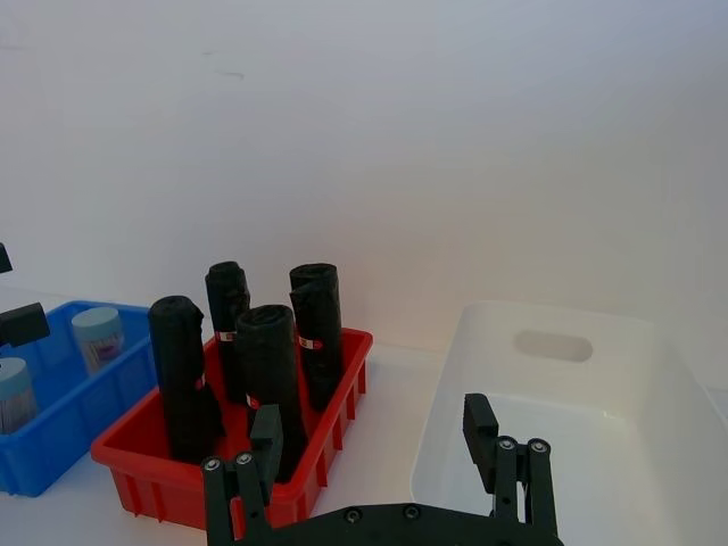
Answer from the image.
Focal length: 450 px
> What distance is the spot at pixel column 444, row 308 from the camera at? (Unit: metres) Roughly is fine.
0.58
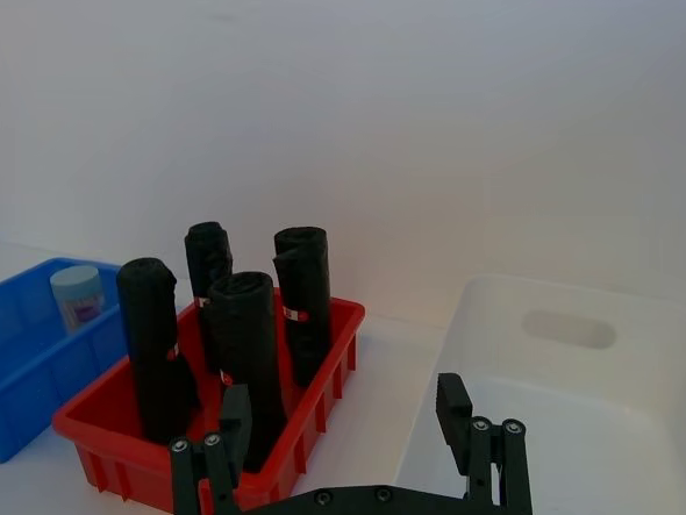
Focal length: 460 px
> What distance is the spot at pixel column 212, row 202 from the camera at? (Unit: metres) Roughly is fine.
0.61
